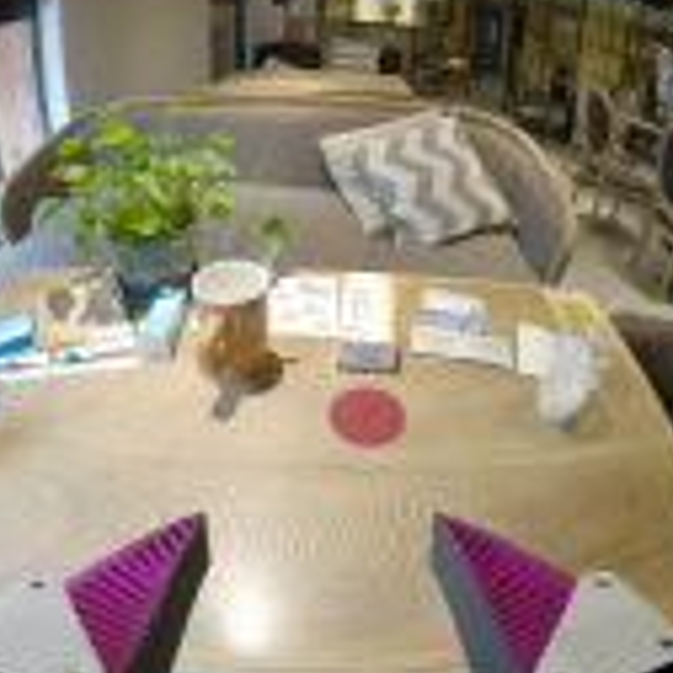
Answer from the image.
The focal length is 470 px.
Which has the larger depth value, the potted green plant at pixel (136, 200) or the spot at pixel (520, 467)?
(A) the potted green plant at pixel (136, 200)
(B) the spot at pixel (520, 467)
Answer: A
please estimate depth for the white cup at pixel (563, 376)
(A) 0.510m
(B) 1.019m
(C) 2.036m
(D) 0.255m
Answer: A
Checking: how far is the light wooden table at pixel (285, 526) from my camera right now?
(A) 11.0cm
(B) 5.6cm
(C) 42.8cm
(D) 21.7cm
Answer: C
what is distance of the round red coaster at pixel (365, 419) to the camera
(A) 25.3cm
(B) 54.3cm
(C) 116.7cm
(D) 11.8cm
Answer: B
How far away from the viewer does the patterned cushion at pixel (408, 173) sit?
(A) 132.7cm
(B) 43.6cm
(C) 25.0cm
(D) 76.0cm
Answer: A
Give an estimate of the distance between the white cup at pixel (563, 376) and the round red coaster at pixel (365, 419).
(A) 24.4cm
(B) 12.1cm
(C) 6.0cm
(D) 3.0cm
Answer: A
